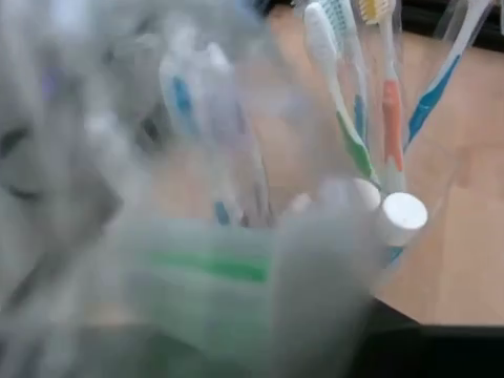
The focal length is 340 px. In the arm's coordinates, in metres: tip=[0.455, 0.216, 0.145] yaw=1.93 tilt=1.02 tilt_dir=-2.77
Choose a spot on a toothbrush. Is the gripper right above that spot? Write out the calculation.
Toothbrush: at (429, 99)
Going straight down, the gripper lands at: (257, 356)
Offset right in the image ~ 0.100 m
Offset up in the image ~ 0.111 m
Image right, in the arm's axes = (cos(yaw), sin(yaw)) = (cos(1.93), sin(1.93)) = (-0.352, 0.936)
Image up, in the arm's axes = (-sin(yaw), cos(yaw)) = (-0.936, -0.352)
Move = offset right * image right + offset up * image up = 0.100 * (-0.352, 0.936) + 0.111 * (-0.936, -0.352) = (-0.139, 0.055) m
Goal = tip + move = (0.455, 0.216) + (-0.139, 0.055) = (0.316, 0.271) m
Length of the move = sqrt((-0.139)**2 + 0.055**2) = 0.149 m
Lined up (within 0.02 m)? 0.149 >= 0.02, so no
